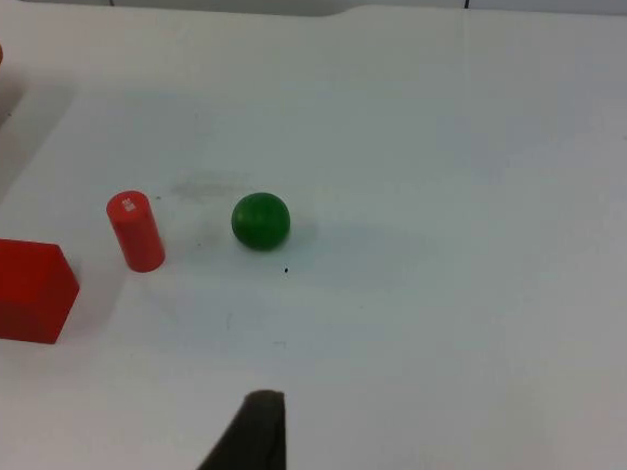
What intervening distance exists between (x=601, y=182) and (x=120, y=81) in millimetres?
452

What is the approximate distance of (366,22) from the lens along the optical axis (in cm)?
72.4

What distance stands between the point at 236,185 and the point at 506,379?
0.873 feet

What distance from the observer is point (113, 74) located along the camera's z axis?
2.171 ft

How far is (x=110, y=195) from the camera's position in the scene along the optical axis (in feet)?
1.80

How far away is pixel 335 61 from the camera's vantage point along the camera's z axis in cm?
67.7

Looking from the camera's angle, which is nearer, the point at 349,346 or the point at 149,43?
the point at 349,346

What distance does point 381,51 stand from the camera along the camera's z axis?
2.259 ft

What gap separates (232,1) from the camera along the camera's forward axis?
2.500 ft

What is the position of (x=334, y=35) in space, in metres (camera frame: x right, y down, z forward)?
(0.022, -0.211, 0.708)

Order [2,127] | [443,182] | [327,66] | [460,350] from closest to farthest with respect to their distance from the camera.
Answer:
[460,350]
[443,182]
[2,127]
[327,66]

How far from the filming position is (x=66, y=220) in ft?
1.74

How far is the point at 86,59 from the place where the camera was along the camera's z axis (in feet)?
2.23

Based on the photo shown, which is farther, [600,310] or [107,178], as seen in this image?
[107,178]

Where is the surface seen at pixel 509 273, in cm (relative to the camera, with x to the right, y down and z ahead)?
(14.6, 2.9, 49.3)

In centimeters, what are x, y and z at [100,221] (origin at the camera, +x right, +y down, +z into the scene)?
(-17.0, -1.1, 53.0)

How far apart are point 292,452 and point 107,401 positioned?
0.12 meters

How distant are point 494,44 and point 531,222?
0.25 m

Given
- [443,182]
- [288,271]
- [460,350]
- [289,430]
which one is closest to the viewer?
[289,430]

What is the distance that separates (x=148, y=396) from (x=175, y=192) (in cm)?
18.8

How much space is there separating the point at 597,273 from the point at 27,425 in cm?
40.7

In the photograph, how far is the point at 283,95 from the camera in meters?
0.64
